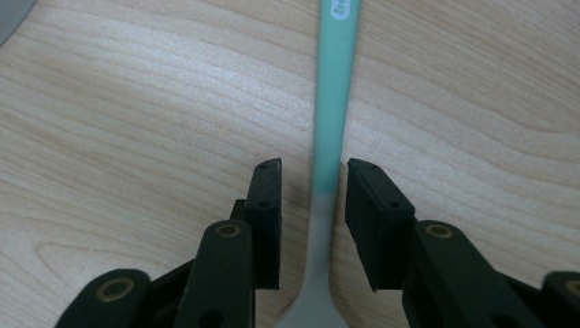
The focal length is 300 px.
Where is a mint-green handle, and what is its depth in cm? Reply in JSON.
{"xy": [339, 17], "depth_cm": 10.8}
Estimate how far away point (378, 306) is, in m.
0.116
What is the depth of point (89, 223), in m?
0.117
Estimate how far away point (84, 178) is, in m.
0.117
